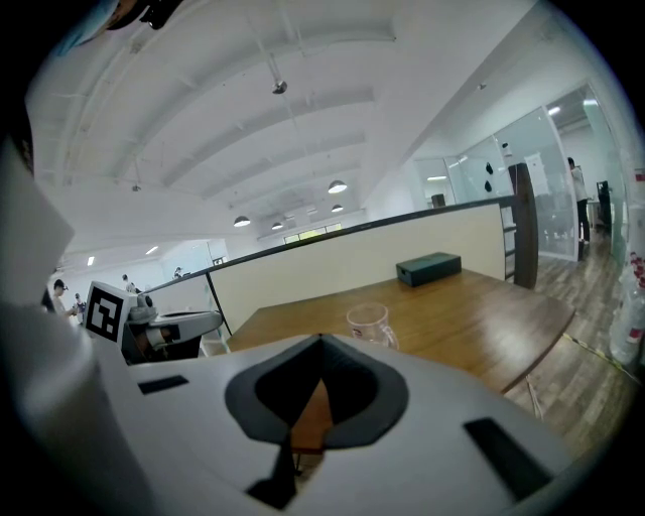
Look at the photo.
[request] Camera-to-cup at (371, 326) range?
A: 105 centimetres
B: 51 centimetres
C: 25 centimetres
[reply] C
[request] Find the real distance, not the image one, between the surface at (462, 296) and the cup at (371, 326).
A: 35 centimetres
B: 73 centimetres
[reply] A
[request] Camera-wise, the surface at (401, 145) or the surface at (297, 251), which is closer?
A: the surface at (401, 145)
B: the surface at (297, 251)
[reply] B
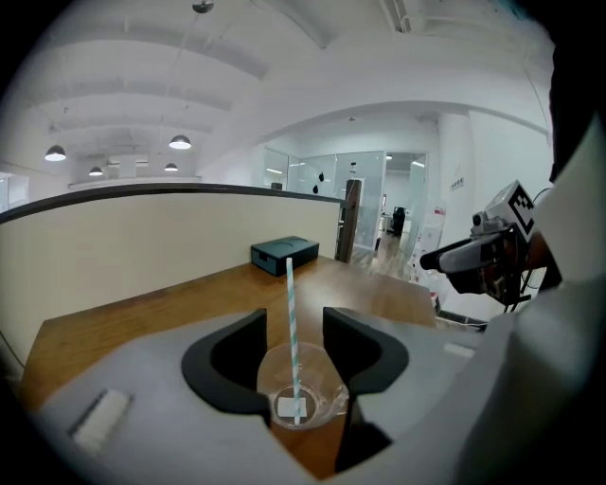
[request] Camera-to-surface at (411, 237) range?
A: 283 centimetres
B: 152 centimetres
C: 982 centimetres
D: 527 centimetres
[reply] A
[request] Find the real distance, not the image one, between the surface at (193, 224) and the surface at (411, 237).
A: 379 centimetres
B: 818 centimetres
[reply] A
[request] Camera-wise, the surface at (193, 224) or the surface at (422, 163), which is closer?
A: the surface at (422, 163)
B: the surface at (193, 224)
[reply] B
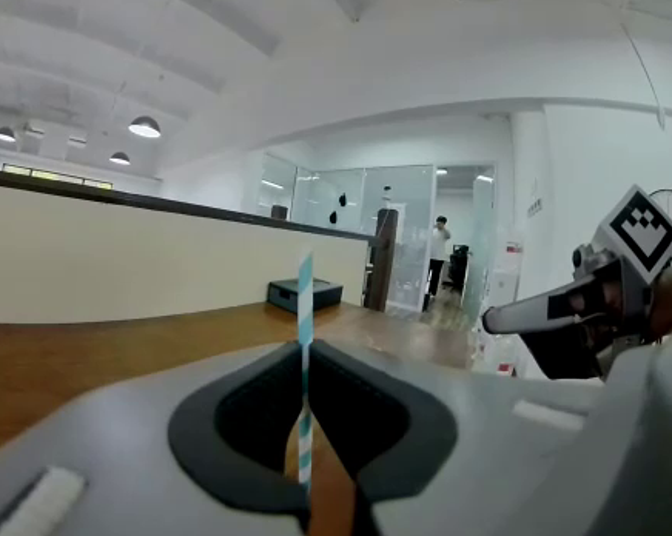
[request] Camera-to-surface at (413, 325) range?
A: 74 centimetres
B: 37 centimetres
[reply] A
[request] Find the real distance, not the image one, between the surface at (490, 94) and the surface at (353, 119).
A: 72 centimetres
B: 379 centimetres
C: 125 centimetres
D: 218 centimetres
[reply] C
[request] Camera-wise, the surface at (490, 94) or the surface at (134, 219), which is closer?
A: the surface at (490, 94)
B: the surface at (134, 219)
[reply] B
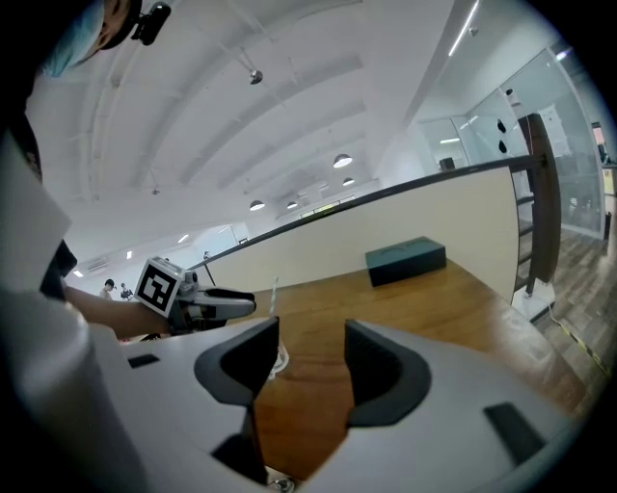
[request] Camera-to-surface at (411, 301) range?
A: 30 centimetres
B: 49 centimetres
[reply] A
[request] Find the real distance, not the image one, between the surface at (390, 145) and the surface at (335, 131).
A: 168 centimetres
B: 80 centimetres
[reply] A
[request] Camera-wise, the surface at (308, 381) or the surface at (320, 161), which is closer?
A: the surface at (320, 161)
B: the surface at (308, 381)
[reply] B
